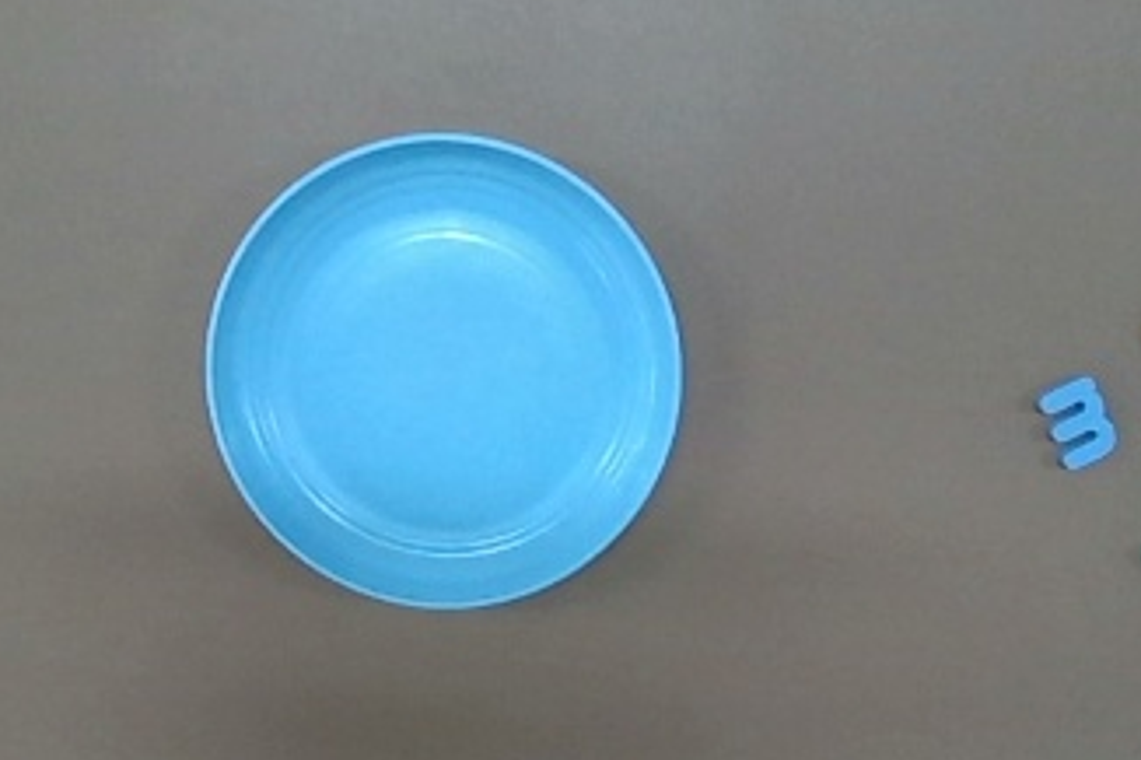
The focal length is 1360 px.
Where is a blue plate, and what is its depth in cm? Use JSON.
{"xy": [442, 351], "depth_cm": 58.1}
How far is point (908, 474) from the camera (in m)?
0.595
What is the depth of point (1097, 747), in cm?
62.9
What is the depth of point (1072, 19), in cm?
54.1
